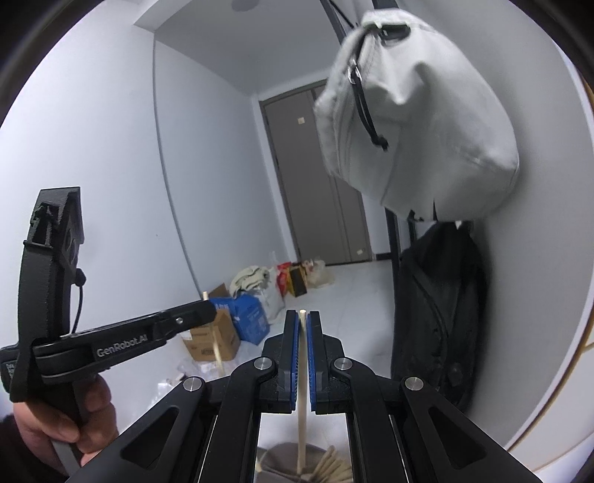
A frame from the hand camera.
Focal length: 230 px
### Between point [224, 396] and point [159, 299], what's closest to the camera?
point [224, 396]

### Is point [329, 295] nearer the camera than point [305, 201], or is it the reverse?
point [329, 295]

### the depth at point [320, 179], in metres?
2.27

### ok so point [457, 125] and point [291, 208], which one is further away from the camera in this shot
point [291, 208]

